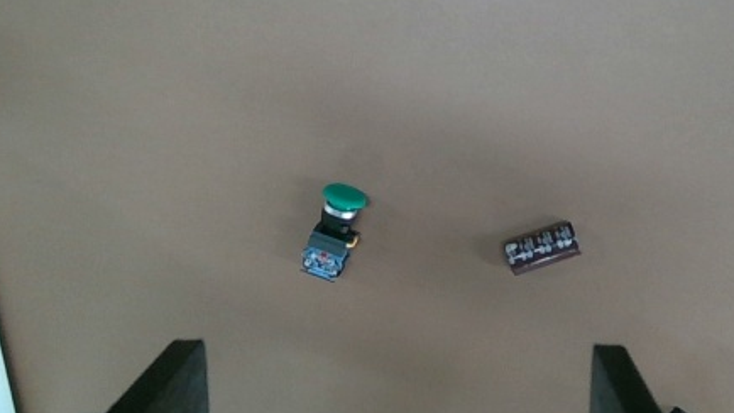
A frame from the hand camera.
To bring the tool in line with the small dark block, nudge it right.
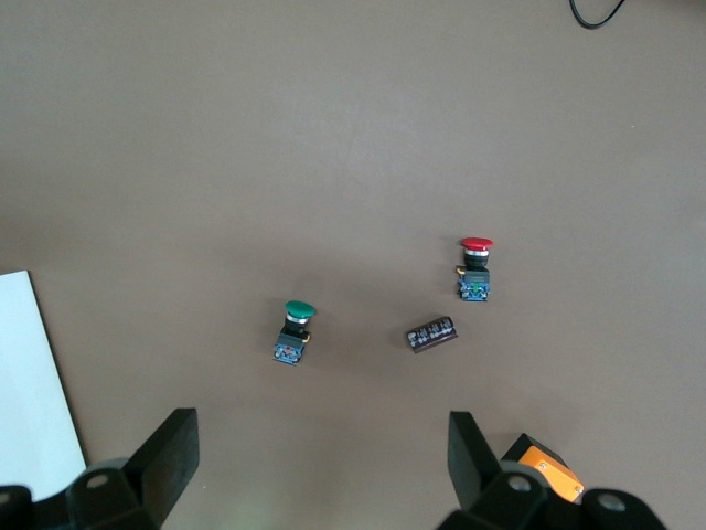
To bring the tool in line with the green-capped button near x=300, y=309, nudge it left.
